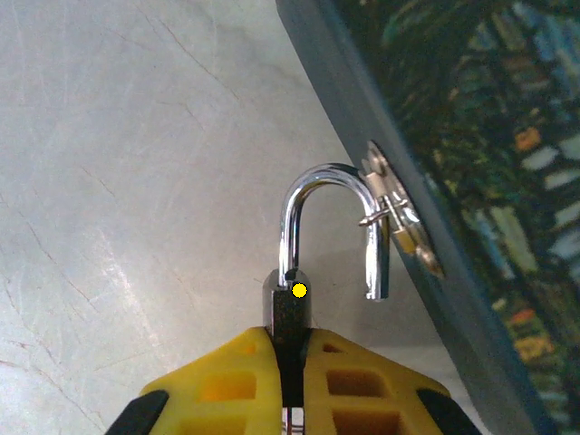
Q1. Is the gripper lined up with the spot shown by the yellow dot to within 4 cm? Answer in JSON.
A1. {"answer": true}

